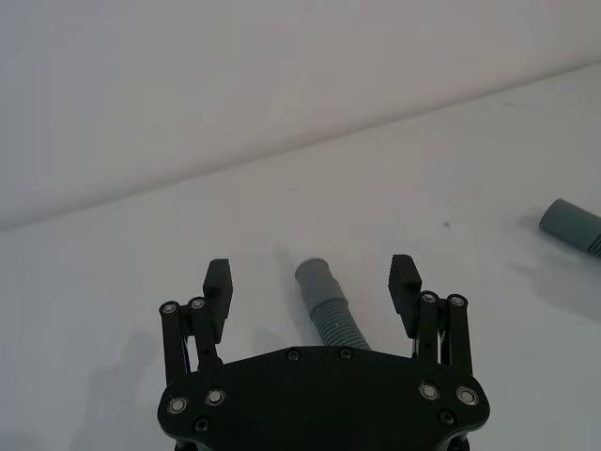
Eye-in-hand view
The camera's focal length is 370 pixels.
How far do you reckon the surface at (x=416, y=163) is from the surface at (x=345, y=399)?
About 0.318 m.
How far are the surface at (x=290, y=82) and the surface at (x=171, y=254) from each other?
About 0.190 m.
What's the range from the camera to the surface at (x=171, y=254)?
About 0.280 m.
